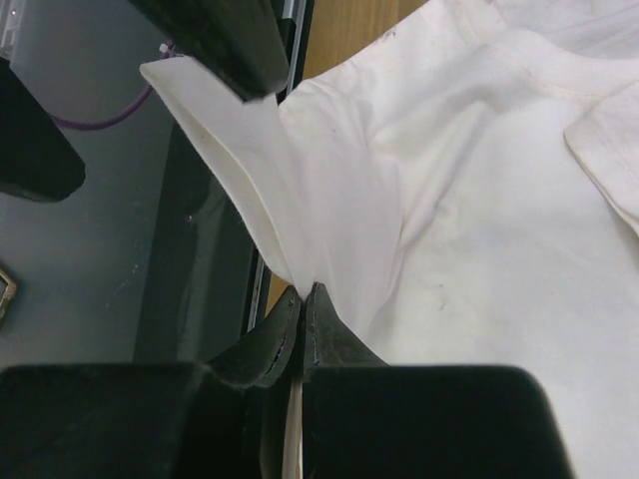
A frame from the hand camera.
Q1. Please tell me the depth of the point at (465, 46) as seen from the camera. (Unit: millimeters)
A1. 273 millimeters

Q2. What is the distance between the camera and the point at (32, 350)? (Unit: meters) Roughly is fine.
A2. 0.47 meters

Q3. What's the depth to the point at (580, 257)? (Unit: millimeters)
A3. 228 millimeters

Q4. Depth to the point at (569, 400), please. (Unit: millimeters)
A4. 222 millimeters

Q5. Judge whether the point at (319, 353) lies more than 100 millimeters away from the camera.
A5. nope

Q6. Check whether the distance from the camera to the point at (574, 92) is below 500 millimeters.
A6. yep

